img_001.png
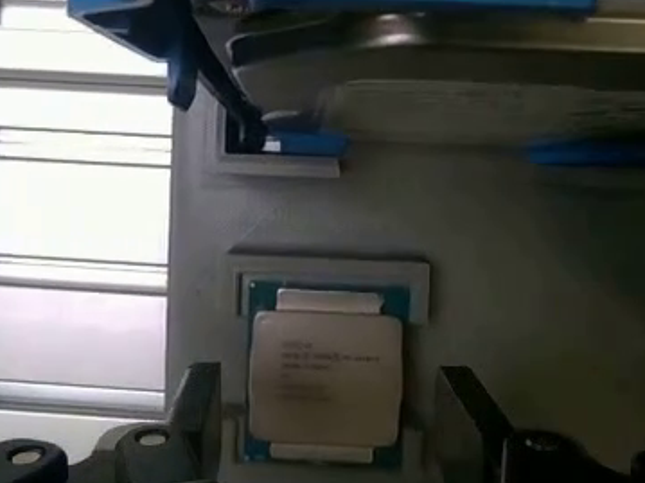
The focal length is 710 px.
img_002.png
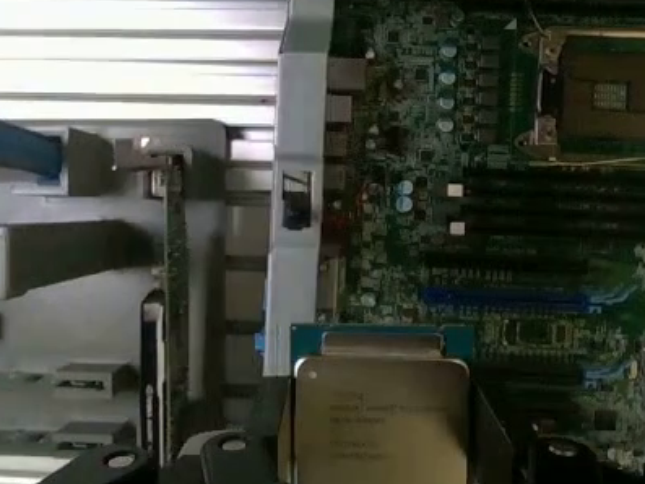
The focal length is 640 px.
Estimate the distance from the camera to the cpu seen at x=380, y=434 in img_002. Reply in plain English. The camera is 14.3 centimeters from the cpu seen at x=380, y=434 in img_002.
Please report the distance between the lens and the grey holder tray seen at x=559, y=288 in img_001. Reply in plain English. Somewhere near 21.2 centimeters.
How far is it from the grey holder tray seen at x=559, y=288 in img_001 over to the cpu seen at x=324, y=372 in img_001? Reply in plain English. It comes to 7.3 centimeters.
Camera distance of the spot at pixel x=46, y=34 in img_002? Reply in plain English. The depth is 39.3 centimeters.
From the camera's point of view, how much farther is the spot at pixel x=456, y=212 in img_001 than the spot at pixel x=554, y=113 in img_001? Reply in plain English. By about 9.0 centimeters.
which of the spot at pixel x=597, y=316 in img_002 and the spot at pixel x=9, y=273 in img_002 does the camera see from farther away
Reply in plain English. The spot at pixel x=597, y=316 in img_002, by depth.
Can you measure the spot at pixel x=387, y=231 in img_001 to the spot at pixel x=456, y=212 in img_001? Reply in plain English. About 2.1 centimeters apart.
